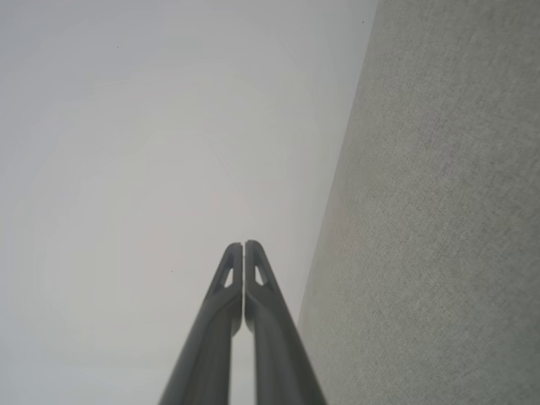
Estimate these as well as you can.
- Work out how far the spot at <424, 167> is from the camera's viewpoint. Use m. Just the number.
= 0.21
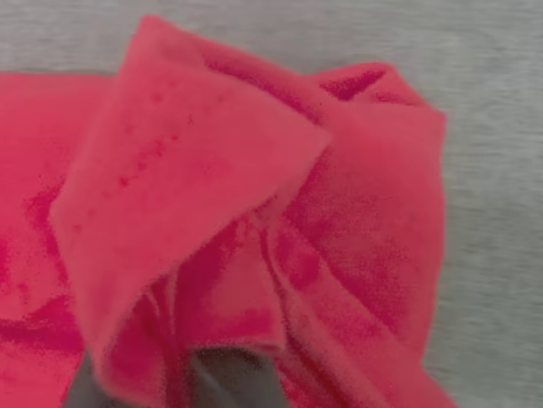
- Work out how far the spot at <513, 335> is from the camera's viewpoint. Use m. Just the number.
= 0.17
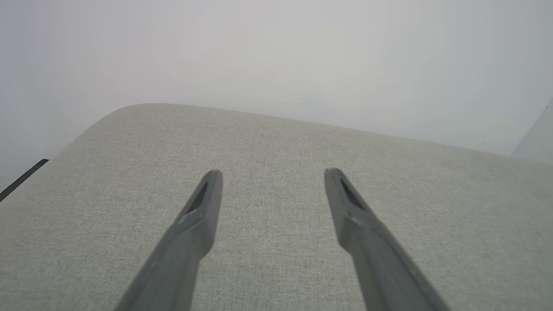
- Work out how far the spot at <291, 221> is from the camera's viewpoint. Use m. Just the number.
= 0.27
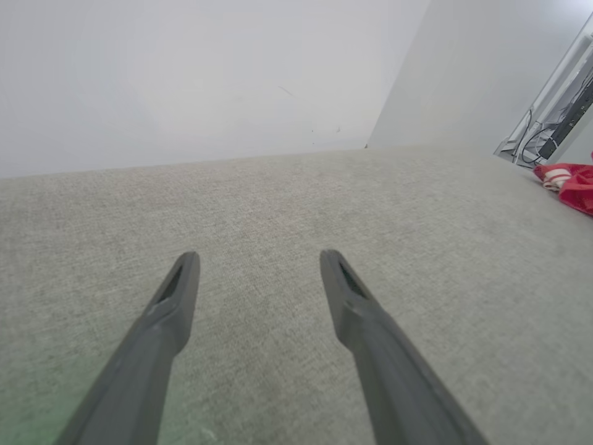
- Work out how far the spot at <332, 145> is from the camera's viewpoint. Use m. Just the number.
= 0.58
